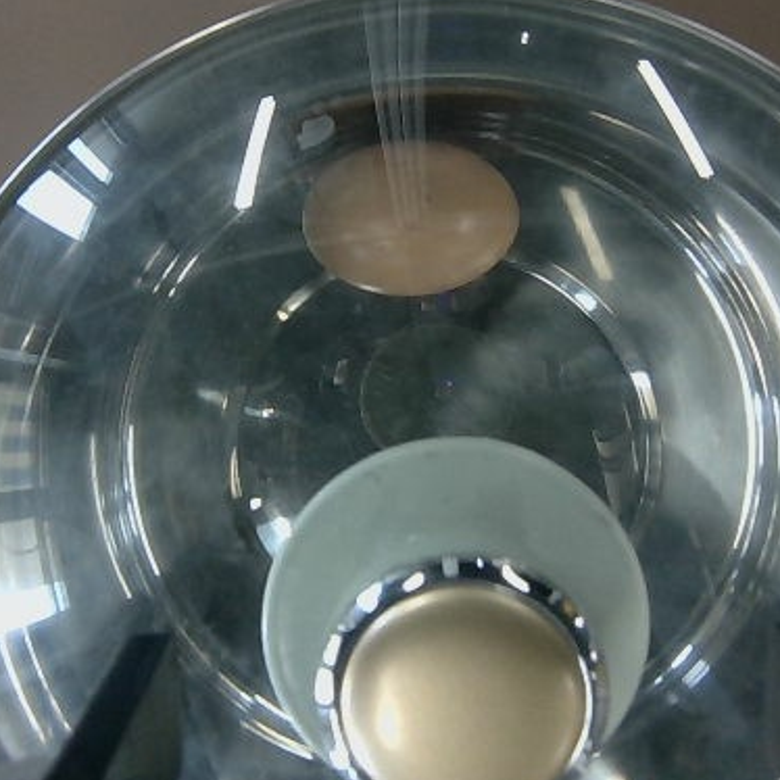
**Question:** How far above or below the gripper's pointing line does the tan egg located at column 409, row 220 sit in the in-hand camera? (in centimetres)
**Answer:** In the gripper's own frame, the tan egg located at column 409, row 220's up/down displacement from the approach line is 6.9 cm up.

**Question:** How far do I shift left or right to line up with the tan egg located at column 409, row 220? (in centimetres)
**Answer:** Relative to the jaws, the side-to-side position of the tan egg located at column 409, row 220 is 0.8 cm to the left.

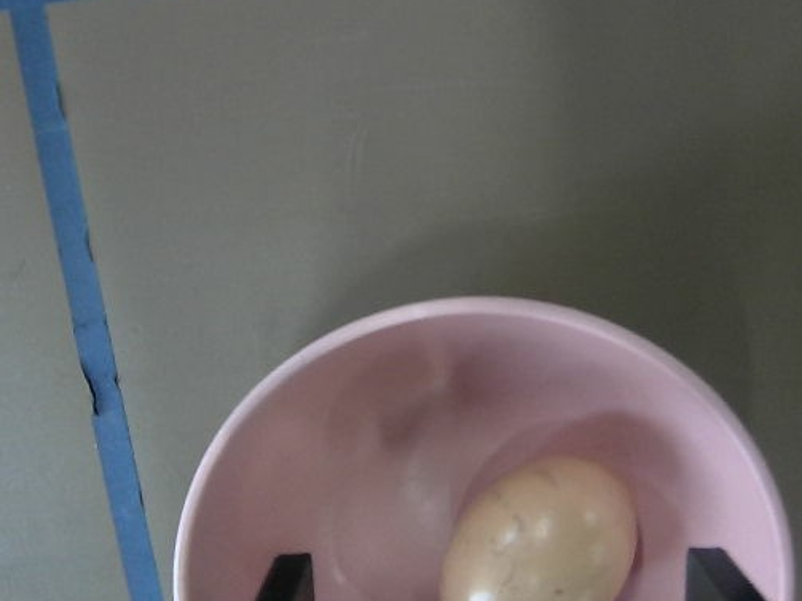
**Question:** How far above or below the gripper's pointing line does the pink bowl located at column 354, row 456 sit in the in-hand camera? (in centimetres)
**Answer:** In the gripper's own frame, the pink bowl located at column 354, row 456's up/down displacement from the approach line is 1.6 cm up.

**Question:** How far do I shift left or right to line up with the pink bowl located at column 354, row 456? (in centimetres)
**Answer:** Relative to the jaws, the side-to-side position of the pink bowl located at column 354, row 456 is 3.4 cm to the left.

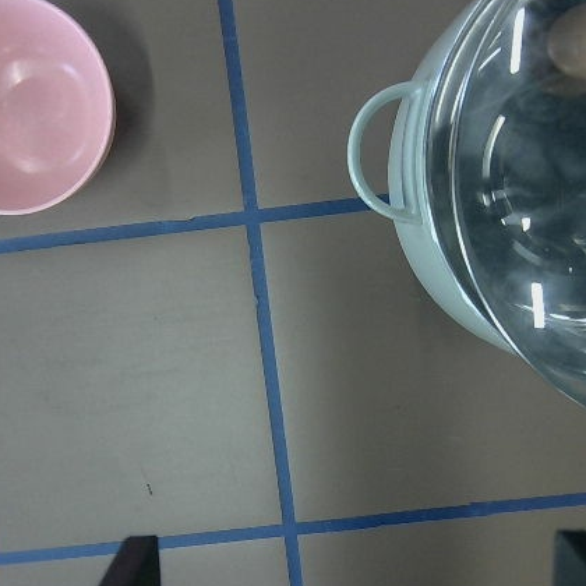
**Question:** How far above or below the gripper's pointing line does the pink bowl located at column 7, row 96 sit in the in-hand camera? (in centimetres)
**Answer:** In the gripper's own frame, the pink bowl located at column 7, row 96's up/down displacement from the approach line is 17.6 cm up.

**Question:** How far do I shift left or right to line up with the pot located at column 565, row 208? (in centimetres)
**Answer:** Relative to the jaws, the side-to-side position of the pot located at column 565, row 208 is 15.8 cm to the right.

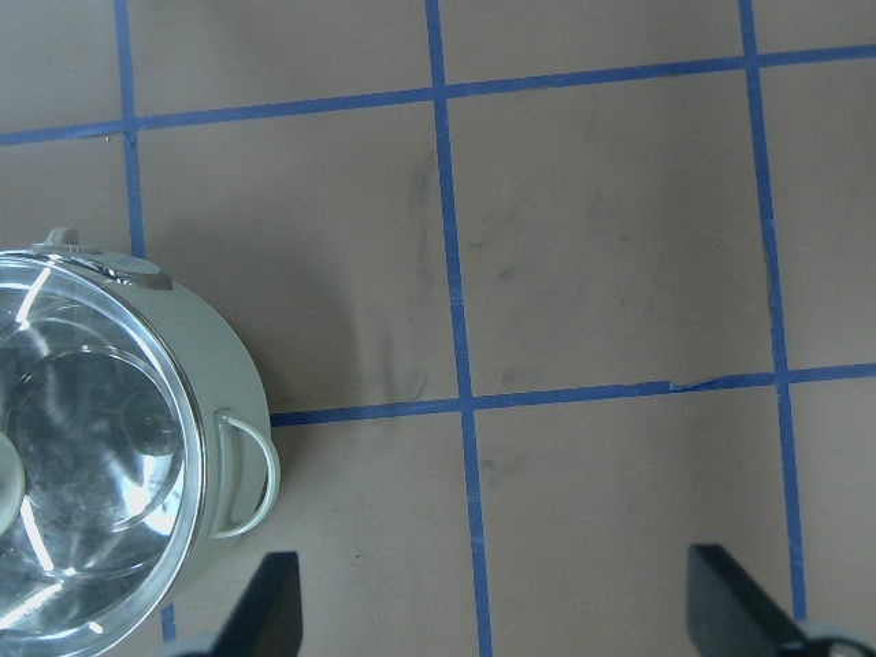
**Question:** How far do I shift left or right to line up with the pot located at column 138, row 455? (in centimetres)
**Answer:** Relative to the jaws, the side-to-side position of the pot located at column 138, row 455 is 22.7 cm to the left.

